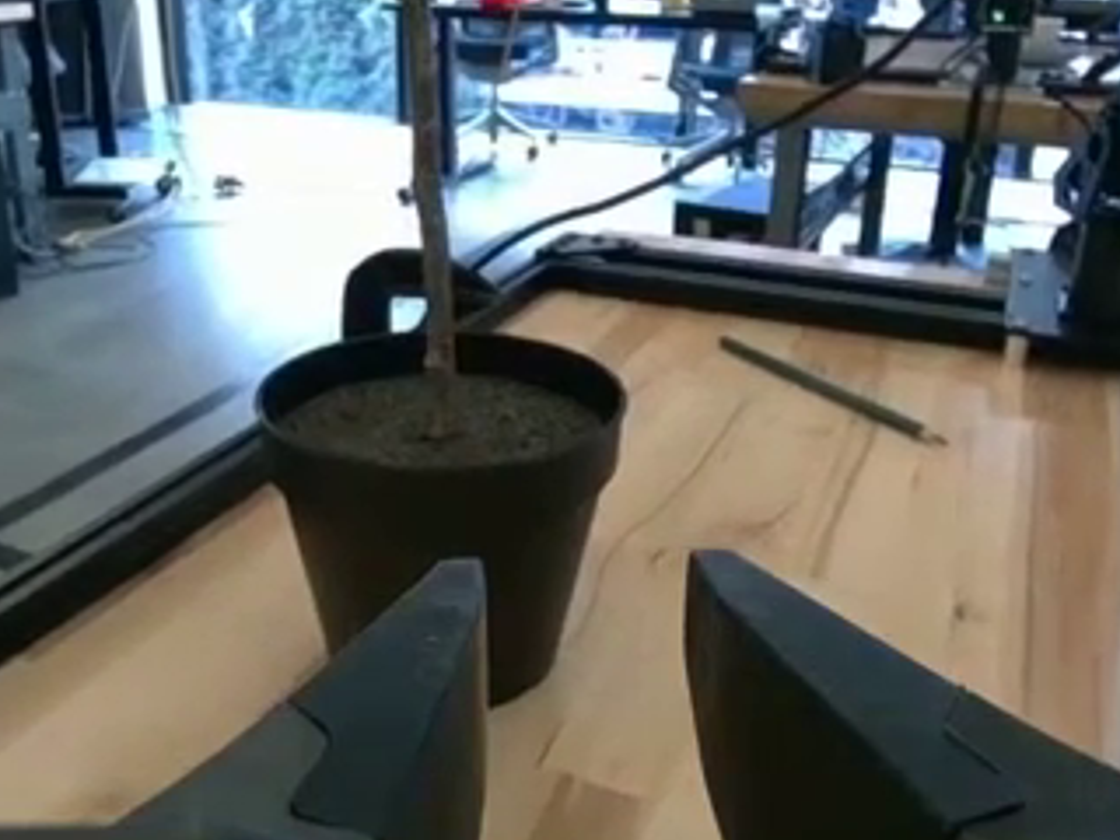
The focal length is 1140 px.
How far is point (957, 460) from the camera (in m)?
0.560
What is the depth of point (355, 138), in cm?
505.9
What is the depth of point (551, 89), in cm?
417.3
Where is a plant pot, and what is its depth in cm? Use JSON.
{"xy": [439, 488], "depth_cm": 32.3}
